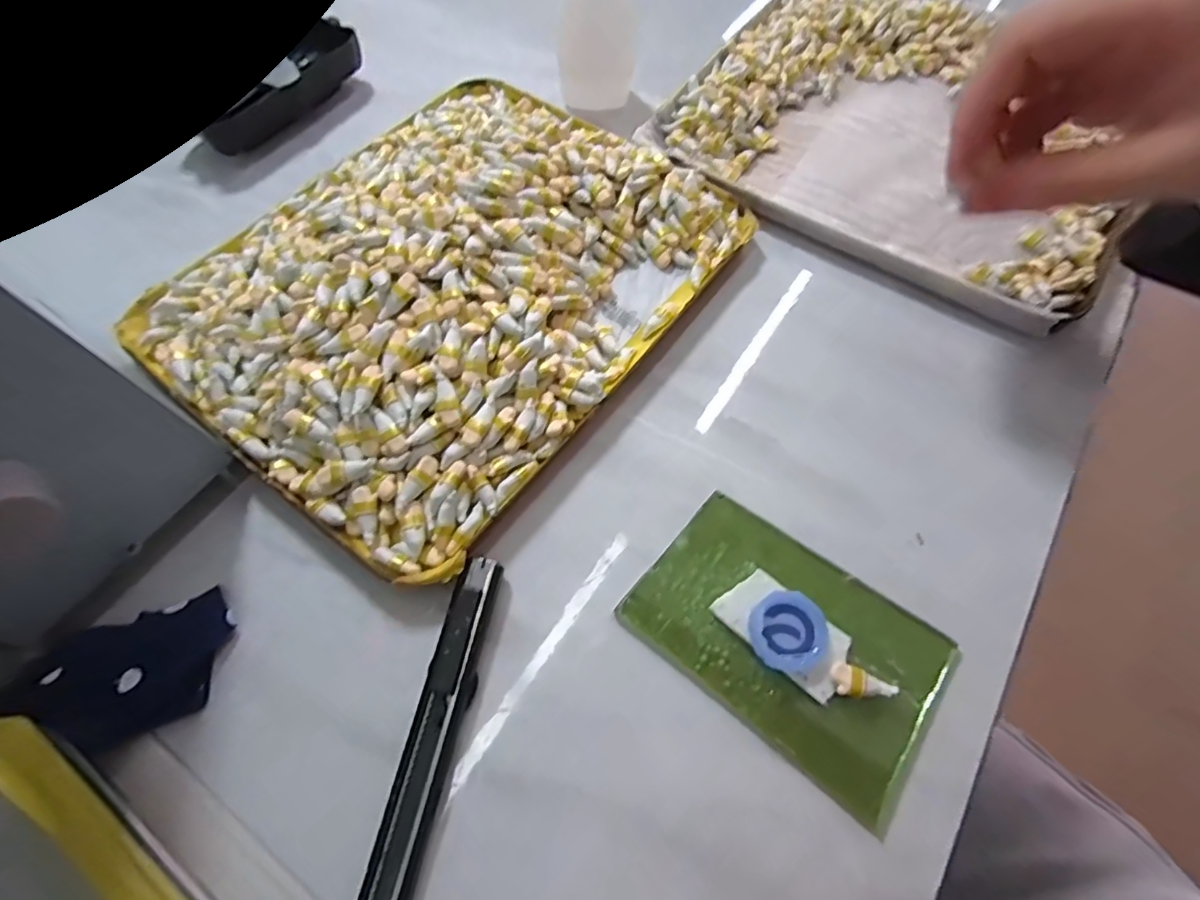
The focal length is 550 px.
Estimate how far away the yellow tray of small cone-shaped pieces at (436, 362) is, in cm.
25.0
